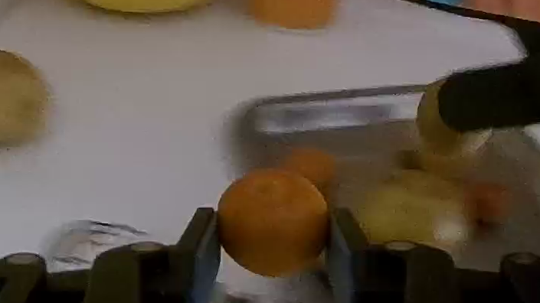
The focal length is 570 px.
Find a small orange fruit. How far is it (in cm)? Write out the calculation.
Pixel: (273, 216)
Edge pixels: (218, 224), (327, 221)
Apparent size = √((327 − 218)² + (224 − 221)²) = 109 px
Real size ≈ 2.6 cm
Distance from the camera = focal length × real size ÷ apparent size = 570 × 2.6 ÷ 109 = 13.6 cm
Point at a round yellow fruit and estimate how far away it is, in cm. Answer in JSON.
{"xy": [1, 95], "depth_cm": 28.5}
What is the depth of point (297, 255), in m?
0.128
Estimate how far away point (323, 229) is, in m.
0.131
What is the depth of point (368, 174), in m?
0.340
